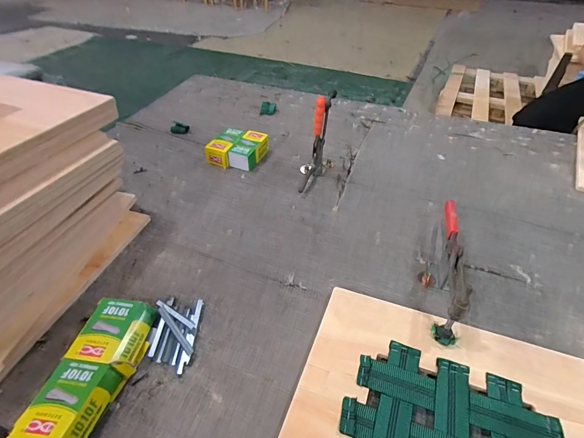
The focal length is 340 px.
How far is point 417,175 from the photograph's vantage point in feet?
2.99

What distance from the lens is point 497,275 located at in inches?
26.31

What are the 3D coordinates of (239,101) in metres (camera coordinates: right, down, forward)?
(-0.182, -0.412, 1.193)

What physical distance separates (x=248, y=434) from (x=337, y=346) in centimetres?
17.8

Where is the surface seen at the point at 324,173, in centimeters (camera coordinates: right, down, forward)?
(8.5, -12.2, 90.7)

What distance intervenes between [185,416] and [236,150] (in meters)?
0.63

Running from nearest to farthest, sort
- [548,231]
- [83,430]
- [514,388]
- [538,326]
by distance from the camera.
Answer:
[83,430]
[514,388]
[538,326]
[548,231]

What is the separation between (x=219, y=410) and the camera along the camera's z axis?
49.4 centimetres

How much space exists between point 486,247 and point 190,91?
42.04 inches

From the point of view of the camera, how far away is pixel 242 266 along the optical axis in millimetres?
686

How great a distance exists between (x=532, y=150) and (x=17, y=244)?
48.93 inches

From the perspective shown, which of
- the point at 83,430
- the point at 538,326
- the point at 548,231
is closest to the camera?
the point at 83,430

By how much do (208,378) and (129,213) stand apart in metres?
0.43

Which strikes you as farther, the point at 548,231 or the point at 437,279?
the point at 548,231

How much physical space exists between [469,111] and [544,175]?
57.52 inches

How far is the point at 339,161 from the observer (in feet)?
3.12

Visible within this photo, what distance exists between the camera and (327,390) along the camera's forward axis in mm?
497

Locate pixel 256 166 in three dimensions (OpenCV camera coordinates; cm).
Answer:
(-9.7, -14.2, 93.1)

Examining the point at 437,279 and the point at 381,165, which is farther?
the point at 381,165

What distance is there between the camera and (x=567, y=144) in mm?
1010

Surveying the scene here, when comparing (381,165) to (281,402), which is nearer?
(281,402)

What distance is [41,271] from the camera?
57.6 centimetres

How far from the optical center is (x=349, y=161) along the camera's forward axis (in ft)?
3.13
